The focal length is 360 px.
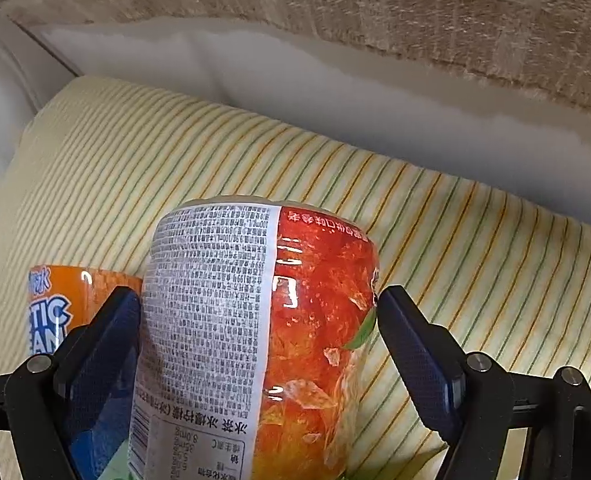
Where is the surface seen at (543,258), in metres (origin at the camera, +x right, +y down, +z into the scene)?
(0.121, 0.013, 0.144)

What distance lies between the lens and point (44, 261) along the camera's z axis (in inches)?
8.62

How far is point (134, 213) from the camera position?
207 millimetres

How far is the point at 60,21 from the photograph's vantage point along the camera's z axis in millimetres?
194

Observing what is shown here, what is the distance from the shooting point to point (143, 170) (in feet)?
0.707

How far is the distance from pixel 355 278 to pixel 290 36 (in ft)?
0.367

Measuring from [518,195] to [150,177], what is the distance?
0.711 feet

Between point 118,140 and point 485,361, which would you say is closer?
point 485,361

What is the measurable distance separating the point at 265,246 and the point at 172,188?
134mm

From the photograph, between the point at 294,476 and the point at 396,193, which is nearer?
the point at 294,476

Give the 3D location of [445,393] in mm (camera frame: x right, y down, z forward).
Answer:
(35, 36, 72)

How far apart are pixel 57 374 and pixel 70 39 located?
0.295 m

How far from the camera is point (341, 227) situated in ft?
0.344

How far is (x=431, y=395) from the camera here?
7.8cm

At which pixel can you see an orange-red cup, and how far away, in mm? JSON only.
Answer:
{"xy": [261, 360], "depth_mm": 85}

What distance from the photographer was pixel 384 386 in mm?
149

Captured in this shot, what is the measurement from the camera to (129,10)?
0.511ft

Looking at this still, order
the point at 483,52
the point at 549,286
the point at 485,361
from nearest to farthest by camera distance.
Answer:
1. the point at 485,361
2. the point at 483,52
3. the point at 549,286
